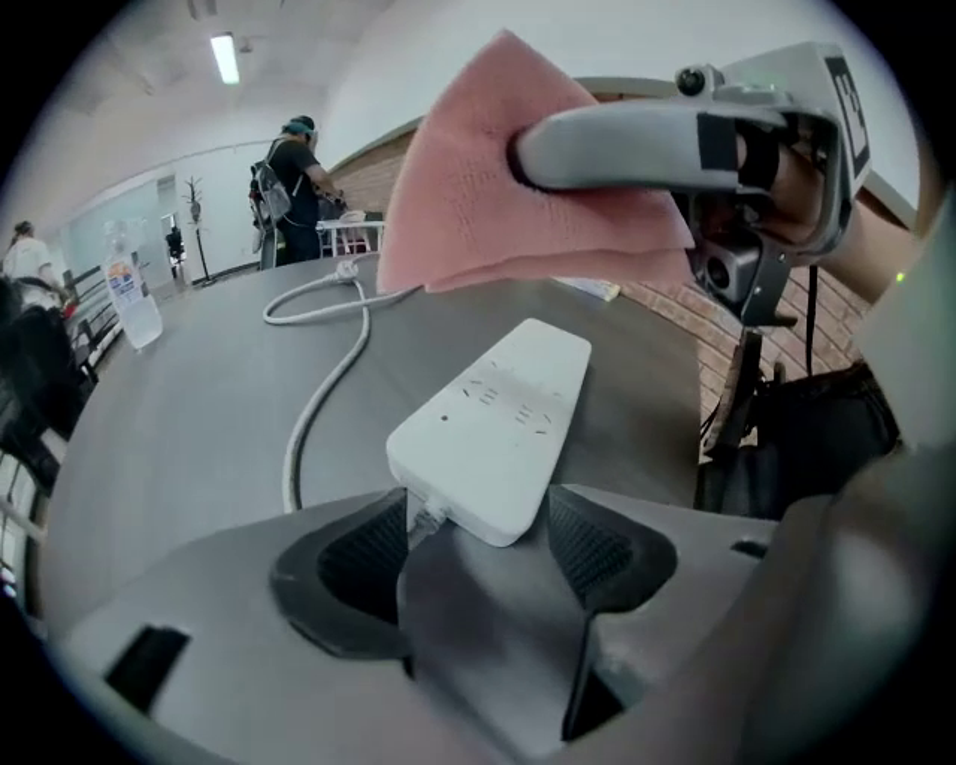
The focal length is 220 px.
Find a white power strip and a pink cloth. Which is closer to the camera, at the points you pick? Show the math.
White power strip: pixel (480, 453), depth ≈ 11.4 cm
Pink cloth: pixel (463, 224), depth ≈ 9.3 cm
Depths: 9.3 < 11.4
Closer: pink cloth
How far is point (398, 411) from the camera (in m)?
0.164
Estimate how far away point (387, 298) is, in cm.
30.7
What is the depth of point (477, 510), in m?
0.092
